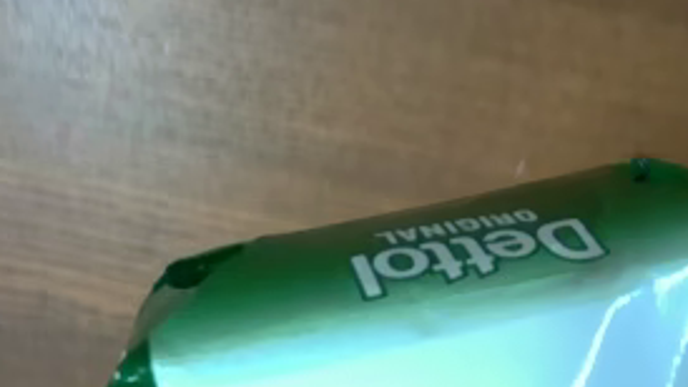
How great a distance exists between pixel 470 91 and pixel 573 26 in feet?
0.094

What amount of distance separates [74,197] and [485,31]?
106 mm

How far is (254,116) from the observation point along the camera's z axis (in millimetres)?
203

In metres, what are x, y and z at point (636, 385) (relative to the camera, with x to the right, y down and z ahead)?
(0.022, 0.014, 0.058)

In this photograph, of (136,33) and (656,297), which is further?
(136,33)

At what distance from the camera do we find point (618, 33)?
0.628ft

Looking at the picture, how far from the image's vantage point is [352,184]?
202mm

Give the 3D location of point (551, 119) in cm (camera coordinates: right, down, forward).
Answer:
(5.0, -1.8, 19.5)

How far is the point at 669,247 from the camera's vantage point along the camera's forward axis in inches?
2.38

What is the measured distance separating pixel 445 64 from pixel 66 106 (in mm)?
89

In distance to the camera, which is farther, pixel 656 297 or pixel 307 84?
pixel 307 84

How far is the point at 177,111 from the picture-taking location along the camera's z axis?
0.675ft

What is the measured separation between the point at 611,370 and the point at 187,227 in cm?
16.1

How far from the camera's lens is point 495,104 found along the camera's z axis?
0.196 m

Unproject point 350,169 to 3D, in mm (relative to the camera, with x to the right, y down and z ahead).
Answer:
(2, -5, 202)

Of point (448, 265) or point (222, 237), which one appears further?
point (222, 237)

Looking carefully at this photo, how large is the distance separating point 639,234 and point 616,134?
0.459ft

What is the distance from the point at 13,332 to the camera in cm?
21.6

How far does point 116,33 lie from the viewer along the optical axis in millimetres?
205

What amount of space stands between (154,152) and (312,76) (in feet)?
0.137

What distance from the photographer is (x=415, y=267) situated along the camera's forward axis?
2.43 inches
